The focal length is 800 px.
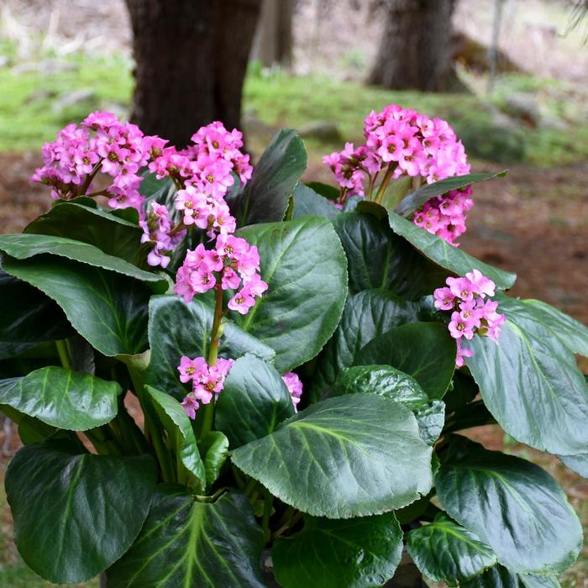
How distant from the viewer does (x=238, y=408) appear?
46.6 inches

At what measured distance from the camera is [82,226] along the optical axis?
1.31 m

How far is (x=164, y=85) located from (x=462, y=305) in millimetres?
3586

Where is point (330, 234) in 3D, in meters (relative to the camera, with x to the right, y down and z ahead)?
(0.06, -0.10, 1.33)

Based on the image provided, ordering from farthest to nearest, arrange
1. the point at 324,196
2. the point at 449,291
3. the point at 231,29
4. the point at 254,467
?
the point at 231,29 → the point at 324,196 → the point at 449,291 → the point at 254,467

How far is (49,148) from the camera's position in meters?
1.33

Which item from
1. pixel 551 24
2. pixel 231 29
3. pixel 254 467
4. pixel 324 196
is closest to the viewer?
pixel 254 467

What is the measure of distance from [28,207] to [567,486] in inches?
138

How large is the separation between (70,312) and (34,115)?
6412mm

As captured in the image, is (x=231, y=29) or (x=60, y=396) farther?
(x=231, y=29)

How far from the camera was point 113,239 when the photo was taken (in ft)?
4.38

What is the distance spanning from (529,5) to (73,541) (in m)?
17.1

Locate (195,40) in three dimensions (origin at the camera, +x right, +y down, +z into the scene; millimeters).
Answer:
(-535, -1372, 4359)

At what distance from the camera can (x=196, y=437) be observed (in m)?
1.28

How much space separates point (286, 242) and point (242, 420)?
0.32 metres

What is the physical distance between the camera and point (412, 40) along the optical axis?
920 centimetres

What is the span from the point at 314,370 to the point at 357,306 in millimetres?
142

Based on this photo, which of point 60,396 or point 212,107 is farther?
point 212,107

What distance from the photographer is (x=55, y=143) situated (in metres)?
1.36

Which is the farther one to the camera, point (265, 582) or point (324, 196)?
point (324, 196)

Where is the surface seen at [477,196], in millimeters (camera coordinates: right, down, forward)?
(1364, -721, 5980)

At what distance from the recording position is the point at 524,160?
23.8 feet

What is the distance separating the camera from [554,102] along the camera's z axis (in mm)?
10000
